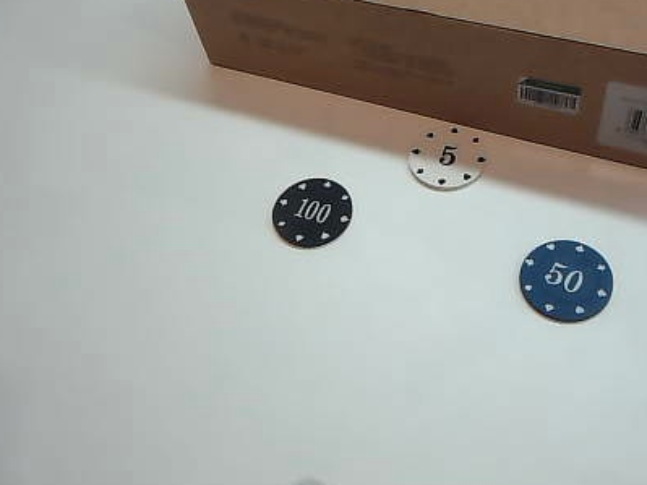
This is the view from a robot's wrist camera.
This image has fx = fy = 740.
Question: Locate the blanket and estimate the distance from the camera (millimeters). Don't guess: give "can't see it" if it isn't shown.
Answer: can't see it

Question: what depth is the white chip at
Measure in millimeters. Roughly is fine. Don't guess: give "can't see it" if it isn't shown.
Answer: 353 mm

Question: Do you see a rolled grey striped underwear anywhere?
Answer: no

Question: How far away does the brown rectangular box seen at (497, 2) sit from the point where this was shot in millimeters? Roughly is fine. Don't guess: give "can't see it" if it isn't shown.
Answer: 311 mm

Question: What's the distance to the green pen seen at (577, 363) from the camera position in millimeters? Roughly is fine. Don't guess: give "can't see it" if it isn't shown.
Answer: can't see it

